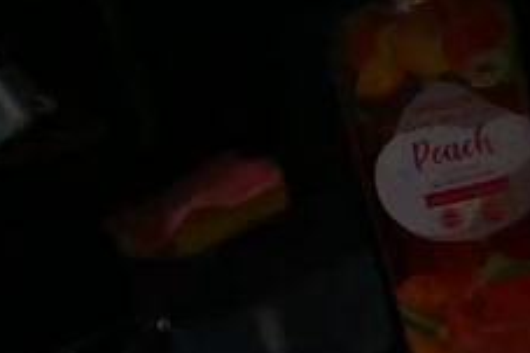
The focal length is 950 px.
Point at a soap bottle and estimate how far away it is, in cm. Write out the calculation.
Pixel: (428, 61)
Endpoints: (352, 132), (525, 94)
Size in the image = √((525 − 352)² + (132 − 94)²) = 177 px
Physical size ≈ 8.5 cm
Depth = focal length × physical size / size in the image = 950 × 8.5 / 177 = 45.6 cm
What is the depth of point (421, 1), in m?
0.44
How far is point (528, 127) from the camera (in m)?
0.45
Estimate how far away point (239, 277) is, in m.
0.52
